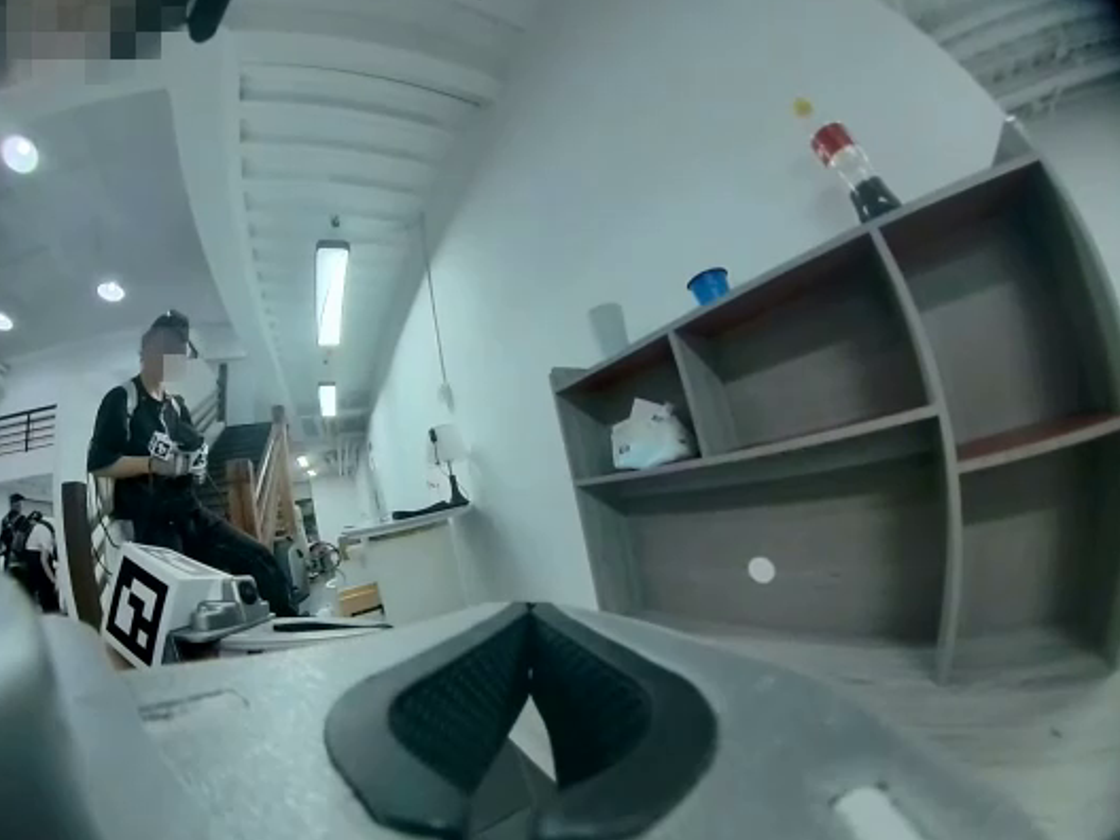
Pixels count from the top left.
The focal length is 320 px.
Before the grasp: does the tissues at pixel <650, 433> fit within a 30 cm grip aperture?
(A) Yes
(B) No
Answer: (A) Yes
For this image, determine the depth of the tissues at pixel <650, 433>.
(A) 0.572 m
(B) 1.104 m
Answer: (A) 0.572 m
